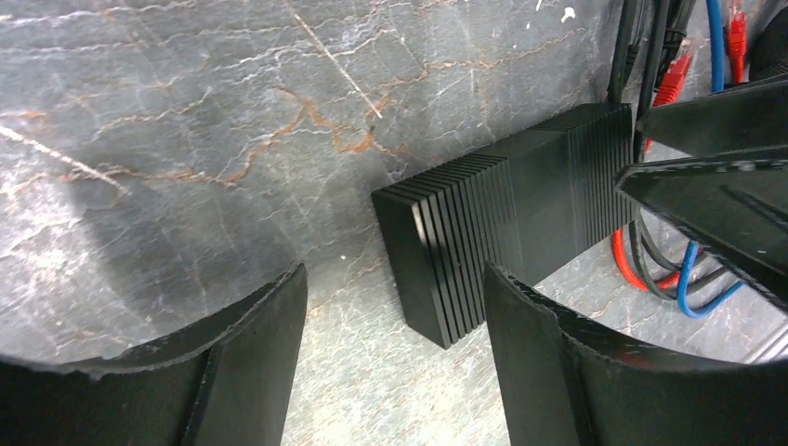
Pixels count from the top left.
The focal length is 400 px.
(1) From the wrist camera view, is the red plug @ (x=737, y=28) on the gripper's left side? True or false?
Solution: False.
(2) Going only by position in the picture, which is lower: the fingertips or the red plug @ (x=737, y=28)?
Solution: The fingertips.
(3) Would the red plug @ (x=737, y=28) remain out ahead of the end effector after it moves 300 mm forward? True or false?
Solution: False.
